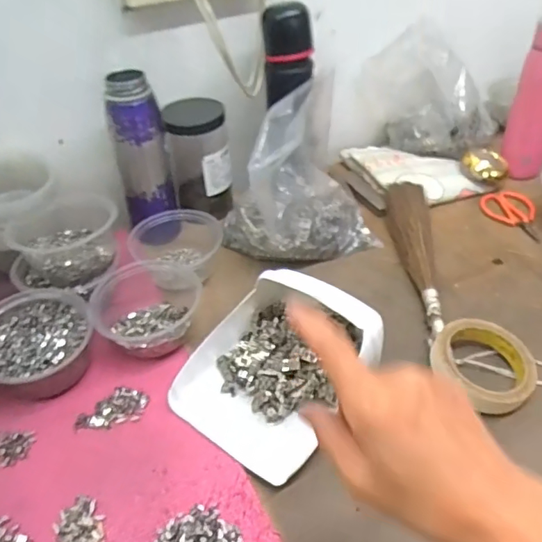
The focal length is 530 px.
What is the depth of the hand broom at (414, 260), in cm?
66.2
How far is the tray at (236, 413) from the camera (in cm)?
51.2
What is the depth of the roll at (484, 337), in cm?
52.2
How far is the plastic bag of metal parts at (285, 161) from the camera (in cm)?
66.4
